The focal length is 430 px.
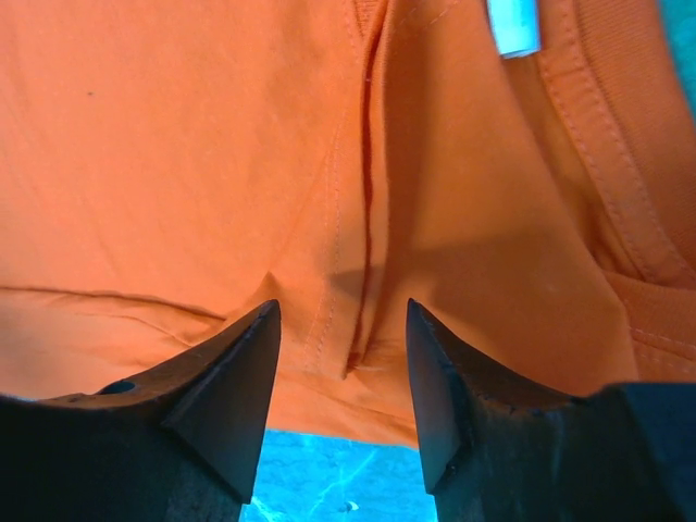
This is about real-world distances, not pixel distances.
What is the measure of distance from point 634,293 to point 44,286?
34.9cm

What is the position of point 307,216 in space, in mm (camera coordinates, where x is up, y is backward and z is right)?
(16, -167, -19)

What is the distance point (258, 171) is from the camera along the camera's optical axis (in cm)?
17.3

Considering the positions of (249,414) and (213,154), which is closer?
(249,414)

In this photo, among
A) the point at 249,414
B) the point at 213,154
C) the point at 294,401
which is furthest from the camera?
the point at 294,401

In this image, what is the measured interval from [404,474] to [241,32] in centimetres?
20.7

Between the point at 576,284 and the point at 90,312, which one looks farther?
the point at 90,312

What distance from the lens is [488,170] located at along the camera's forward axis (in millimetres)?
127

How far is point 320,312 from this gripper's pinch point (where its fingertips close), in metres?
0.025

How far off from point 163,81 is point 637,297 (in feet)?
0.623

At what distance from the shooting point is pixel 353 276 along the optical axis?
0.159m

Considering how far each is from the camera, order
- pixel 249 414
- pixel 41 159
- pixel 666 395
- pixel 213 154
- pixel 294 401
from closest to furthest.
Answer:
pixel 666 395 < pixel 249 414 < pixel 213 154 < pixel 294 401 < pixel 41 159

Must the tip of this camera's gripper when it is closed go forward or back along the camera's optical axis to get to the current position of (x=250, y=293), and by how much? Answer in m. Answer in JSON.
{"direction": "forward", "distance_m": 0.055}

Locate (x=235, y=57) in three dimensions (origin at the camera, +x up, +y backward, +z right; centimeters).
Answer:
(7.4, -15.6, -4.5)

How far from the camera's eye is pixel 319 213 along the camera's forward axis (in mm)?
162

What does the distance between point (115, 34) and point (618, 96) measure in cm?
18.9

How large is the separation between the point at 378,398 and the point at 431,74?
12.8 cm

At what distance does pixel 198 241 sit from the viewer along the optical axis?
8.12 inches

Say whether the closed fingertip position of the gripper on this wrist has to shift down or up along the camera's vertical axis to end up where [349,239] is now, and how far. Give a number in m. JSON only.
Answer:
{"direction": "up", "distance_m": 0.025}

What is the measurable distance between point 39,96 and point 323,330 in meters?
0.190

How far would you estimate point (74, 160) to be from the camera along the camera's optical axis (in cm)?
22.4

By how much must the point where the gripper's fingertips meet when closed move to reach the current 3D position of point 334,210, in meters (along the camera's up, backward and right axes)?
(0.036, -0.006, -0.003)

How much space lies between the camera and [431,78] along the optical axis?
0.414 ft

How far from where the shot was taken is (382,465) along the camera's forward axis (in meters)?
0.215

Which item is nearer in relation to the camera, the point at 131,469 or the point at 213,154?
the point at 131,469

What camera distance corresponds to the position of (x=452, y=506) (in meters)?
0.080

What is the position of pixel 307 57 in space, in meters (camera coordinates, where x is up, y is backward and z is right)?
(0.068, -0.144, -0.017)
